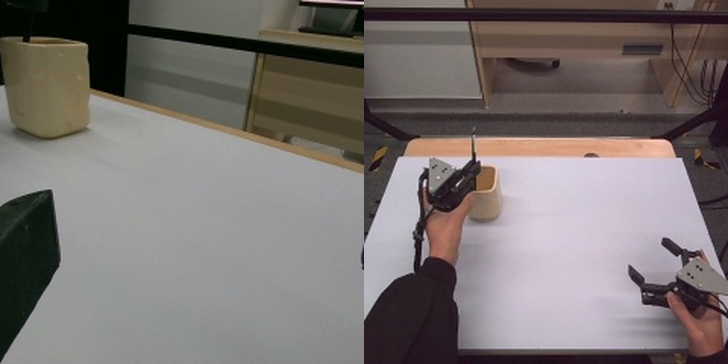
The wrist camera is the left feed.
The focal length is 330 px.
Looking at the picture, what's the actual width of the cup at pixel column 44, row 85? Use millimetres. No need to be exact.
Roughly 98 mm.
